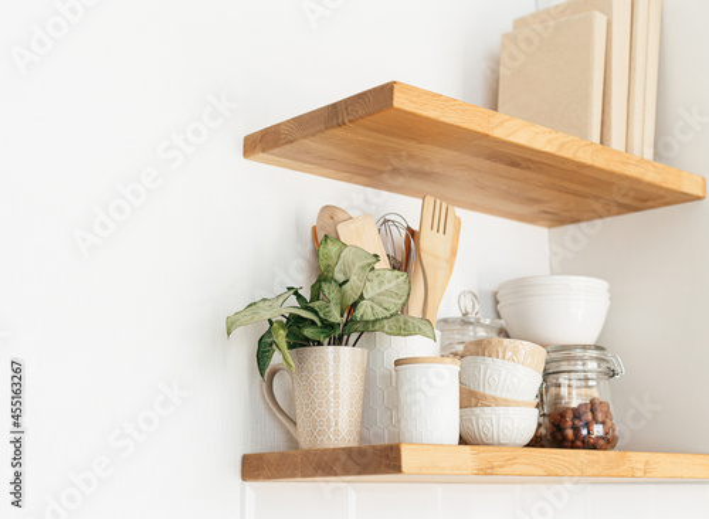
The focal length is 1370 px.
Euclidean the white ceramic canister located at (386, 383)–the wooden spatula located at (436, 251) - 20 centimeters.
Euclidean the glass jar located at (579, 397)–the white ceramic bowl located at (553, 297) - 19 centimeters.
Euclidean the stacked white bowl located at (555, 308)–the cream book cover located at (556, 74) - 36 centimeters.
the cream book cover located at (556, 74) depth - 208 centimeters.
